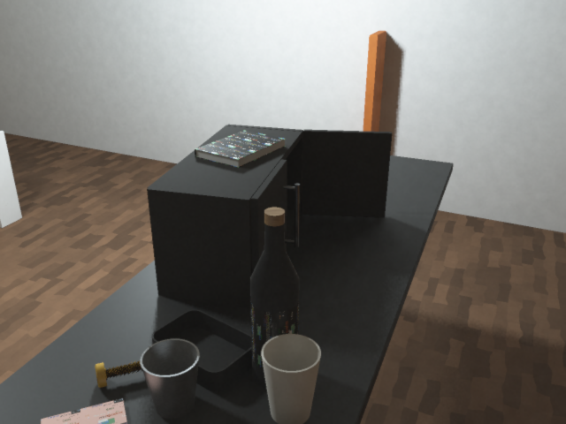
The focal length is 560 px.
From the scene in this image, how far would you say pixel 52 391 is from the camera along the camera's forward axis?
896 millimetres

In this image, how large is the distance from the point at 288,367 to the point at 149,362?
0.21m

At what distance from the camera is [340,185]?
1463mm

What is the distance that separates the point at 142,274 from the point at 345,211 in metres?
0.56

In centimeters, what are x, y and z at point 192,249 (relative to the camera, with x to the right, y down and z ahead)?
(-17.7, 7.3, 108.3)

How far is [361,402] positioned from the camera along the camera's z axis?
877 millimetres

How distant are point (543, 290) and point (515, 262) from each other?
9.48 inches

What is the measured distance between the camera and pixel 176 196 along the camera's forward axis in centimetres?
104.3

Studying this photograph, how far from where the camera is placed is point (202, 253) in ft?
3.55

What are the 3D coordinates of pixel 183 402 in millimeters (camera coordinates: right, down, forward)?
(-149, 285, 833)

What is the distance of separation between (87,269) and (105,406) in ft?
6.00

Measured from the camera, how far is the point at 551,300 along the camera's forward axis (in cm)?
235.0

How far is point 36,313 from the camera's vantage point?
2.26 metres

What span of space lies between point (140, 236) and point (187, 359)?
2.09 meters

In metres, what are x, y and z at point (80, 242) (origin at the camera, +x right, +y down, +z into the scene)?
(-1.023, 0.154, 2.814)

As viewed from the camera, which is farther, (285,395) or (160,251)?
(160,251)

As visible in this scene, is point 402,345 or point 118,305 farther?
point 402,345

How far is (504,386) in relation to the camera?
187.9 cm

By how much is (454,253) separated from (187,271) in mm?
1919

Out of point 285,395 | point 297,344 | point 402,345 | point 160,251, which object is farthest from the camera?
point 402,345

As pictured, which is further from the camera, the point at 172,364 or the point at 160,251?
the point at 160,251

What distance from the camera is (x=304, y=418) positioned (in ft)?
2.73

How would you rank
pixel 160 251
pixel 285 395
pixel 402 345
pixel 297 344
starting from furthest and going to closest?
pixel 402 345 > pixel 160 251 > pixel 297 344 > pixel 285 395
